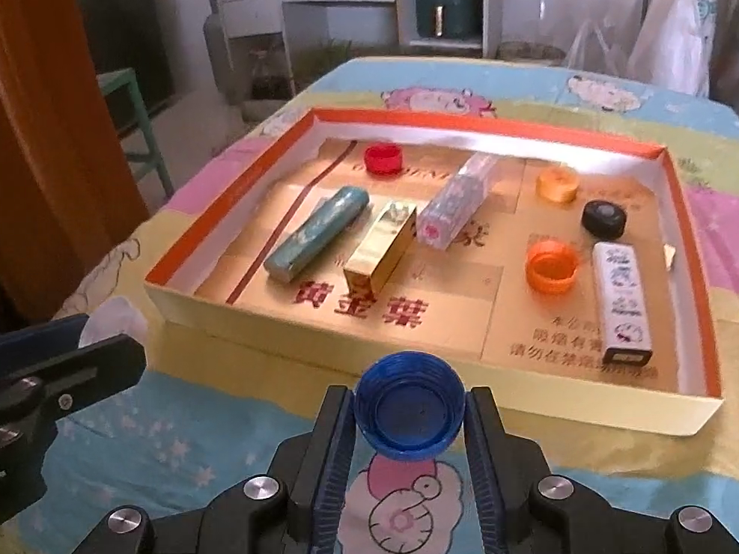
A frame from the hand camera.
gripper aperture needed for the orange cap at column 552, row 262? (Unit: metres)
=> 0.029 m
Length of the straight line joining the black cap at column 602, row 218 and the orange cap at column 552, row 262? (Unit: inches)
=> 2.1 in
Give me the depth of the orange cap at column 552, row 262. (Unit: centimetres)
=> 25.3 cm
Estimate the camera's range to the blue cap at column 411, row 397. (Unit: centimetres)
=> 12.2 cm
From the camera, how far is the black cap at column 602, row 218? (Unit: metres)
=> 0.271 m
